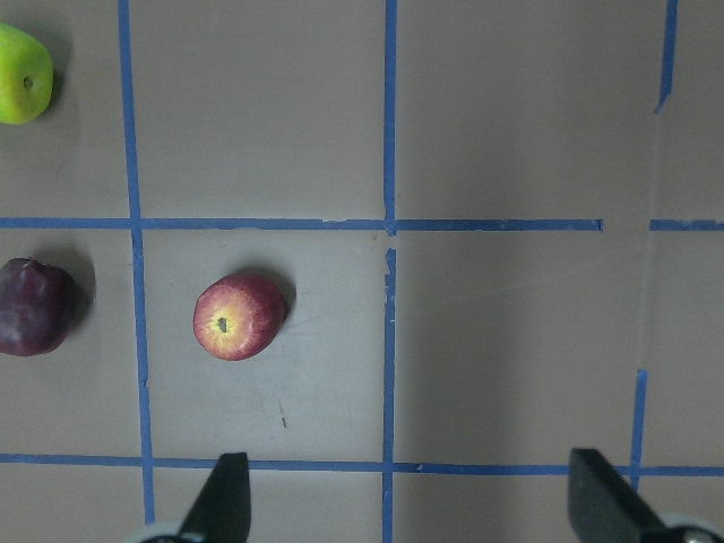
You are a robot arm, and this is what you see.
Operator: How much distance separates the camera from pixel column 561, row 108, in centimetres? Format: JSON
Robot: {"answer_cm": 46.6}
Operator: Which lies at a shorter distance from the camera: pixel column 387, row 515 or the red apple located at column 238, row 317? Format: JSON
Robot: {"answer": "red apple located at column 238, row 317"}
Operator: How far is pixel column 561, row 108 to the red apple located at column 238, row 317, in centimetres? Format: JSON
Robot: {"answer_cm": 33.6}
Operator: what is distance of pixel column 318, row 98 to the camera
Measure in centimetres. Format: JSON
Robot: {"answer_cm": 47.2}
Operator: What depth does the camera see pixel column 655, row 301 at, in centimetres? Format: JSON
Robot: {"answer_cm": 48.7}
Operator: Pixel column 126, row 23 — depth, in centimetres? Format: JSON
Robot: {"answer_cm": 46.8}
